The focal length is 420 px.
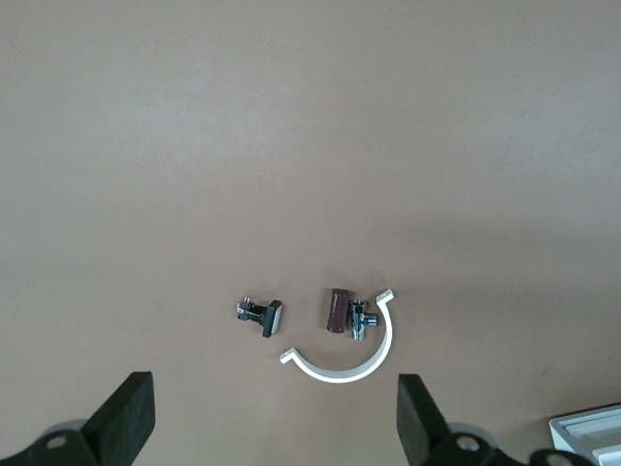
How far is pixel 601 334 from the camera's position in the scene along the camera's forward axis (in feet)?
2.033

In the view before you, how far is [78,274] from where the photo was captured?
641 mm

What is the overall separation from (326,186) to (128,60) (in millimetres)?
335

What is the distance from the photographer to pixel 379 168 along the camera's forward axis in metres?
0.595

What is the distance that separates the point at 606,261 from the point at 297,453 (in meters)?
0.558

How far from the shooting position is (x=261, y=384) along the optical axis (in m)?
0.657

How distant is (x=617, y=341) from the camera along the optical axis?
620 mm

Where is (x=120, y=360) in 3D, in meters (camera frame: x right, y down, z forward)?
(-0.311, 0.208, 0.662)

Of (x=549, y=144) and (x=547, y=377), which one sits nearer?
(x=549, y=144)

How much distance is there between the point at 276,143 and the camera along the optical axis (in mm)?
596

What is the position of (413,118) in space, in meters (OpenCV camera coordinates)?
(0.143, -0.160, 0.582)

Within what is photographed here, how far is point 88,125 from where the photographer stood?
0.603m

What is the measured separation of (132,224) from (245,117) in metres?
0.238

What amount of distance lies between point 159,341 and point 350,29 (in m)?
0.546

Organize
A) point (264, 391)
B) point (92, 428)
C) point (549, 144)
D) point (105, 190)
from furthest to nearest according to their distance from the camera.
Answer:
point (264, 391) > point (105, 190) > point (549, 144) > point (92, 428)

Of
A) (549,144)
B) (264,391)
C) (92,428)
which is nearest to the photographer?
(92,428)

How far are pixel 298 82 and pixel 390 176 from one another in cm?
18.5

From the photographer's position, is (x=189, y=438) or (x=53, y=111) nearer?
(x=53, y=111)

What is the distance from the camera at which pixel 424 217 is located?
0.603 meters

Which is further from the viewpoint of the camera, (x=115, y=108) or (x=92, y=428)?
(x=115, y=108)

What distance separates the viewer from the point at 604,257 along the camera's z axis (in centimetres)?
60.1

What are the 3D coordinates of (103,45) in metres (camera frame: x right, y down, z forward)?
(-0.296, -0.267, 0.584)
